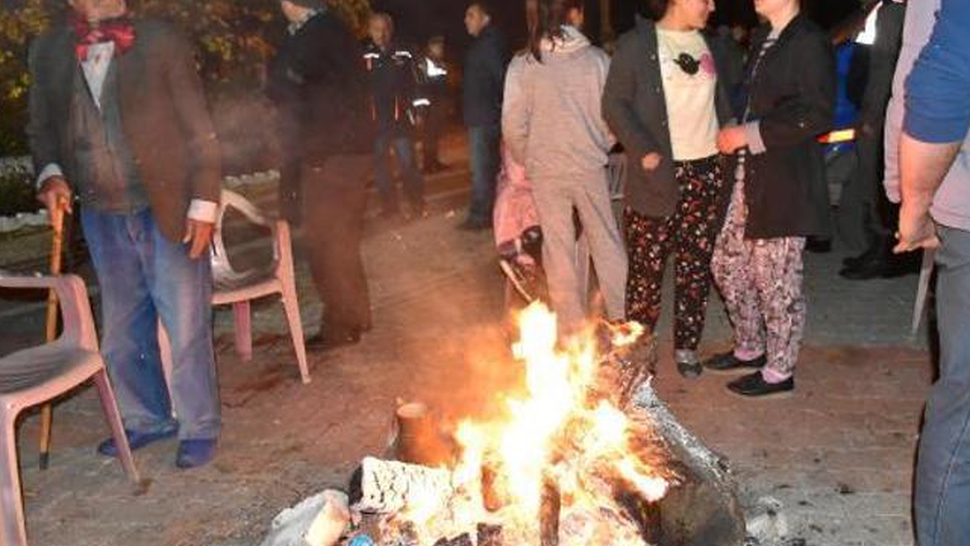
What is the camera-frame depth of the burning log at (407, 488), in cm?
308.6
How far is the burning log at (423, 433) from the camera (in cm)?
337.3
